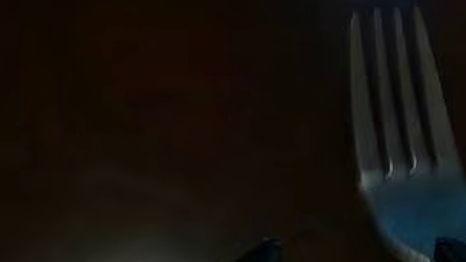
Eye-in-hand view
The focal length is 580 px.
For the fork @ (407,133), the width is 2 cm.
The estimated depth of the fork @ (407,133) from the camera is 12 cm.
